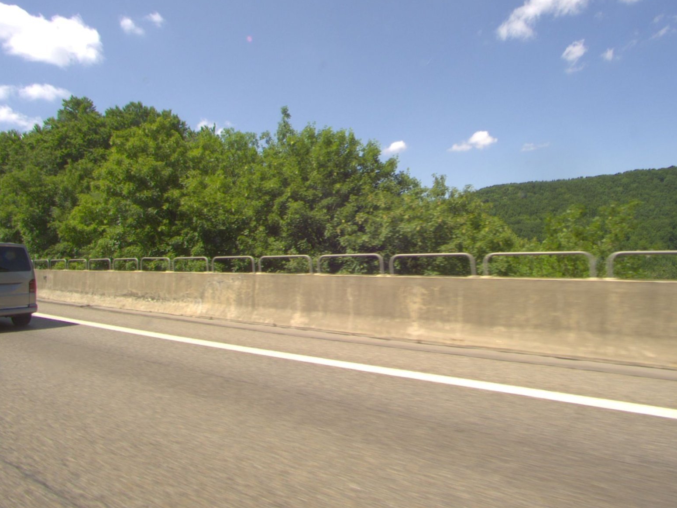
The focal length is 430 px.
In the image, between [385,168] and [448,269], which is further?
[385,168]

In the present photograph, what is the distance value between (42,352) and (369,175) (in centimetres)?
1557

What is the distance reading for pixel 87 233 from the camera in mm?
29854

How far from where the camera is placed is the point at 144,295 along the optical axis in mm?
13676

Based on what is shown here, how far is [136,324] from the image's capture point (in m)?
10.5

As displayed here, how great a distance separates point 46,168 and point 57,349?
47834mm

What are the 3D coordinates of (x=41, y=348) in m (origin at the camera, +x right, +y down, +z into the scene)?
(-5.13, 1.58, 7.70)

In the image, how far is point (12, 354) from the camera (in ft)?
23.4

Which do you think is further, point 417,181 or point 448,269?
point 417,181

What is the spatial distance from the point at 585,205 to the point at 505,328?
12.9 m

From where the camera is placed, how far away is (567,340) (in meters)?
6.36

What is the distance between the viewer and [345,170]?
62.4ft

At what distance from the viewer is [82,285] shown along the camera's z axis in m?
16.5

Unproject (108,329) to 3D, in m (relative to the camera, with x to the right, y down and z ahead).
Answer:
(-5.08, 1.60, 9.77)

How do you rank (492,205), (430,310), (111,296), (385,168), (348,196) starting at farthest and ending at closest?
(492,205)
(385,168)
(348,196)
(111,296)
(430,310)

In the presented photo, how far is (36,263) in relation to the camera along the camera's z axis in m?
10.2

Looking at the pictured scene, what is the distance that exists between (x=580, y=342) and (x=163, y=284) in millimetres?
11115

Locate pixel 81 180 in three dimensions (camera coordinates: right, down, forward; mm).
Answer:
(-24949, -6922, 43242)

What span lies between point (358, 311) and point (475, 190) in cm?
1701

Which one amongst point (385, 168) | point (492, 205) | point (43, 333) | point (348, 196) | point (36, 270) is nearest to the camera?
point (43, 333)

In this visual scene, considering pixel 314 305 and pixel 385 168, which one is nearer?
pixel 314 305

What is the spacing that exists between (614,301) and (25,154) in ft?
185

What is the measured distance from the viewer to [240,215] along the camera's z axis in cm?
1943
